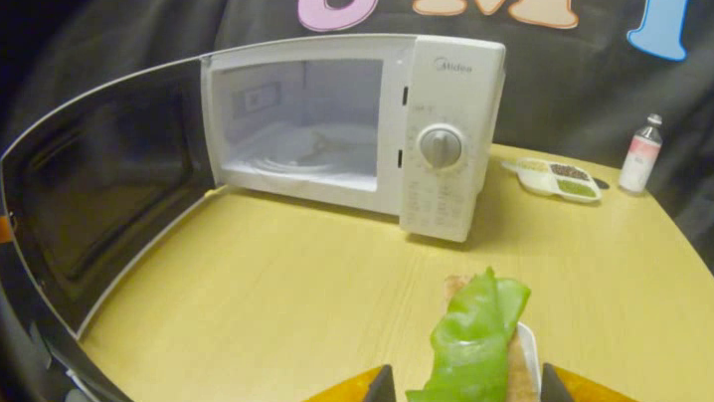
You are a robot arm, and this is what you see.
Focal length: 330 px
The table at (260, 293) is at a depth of 12.4 inches.
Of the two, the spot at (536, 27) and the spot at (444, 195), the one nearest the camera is the spot at (444, 195).
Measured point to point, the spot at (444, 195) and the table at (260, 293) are 9.1 inches apart.
